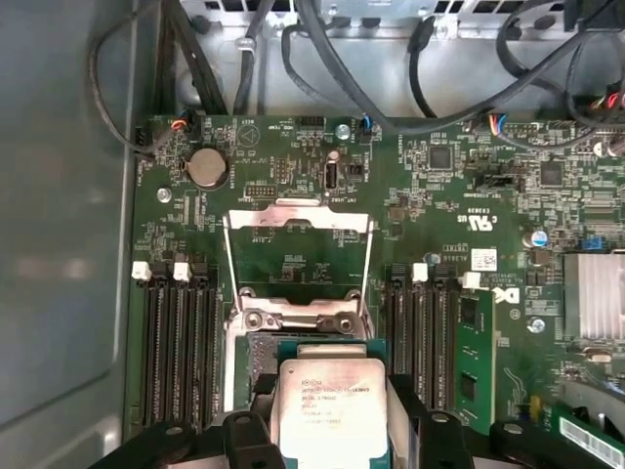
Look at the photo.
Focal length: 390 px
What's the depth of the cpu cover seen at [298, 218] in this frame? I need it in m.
0.203
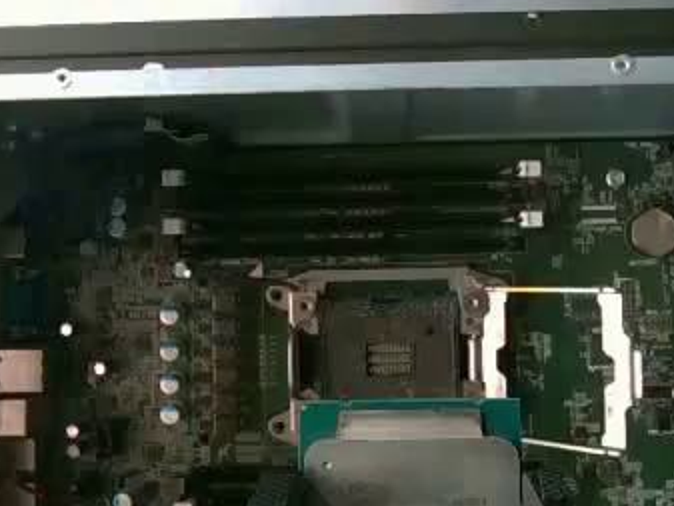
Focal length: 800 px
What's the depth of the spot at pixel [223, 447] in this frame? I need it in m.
0.343
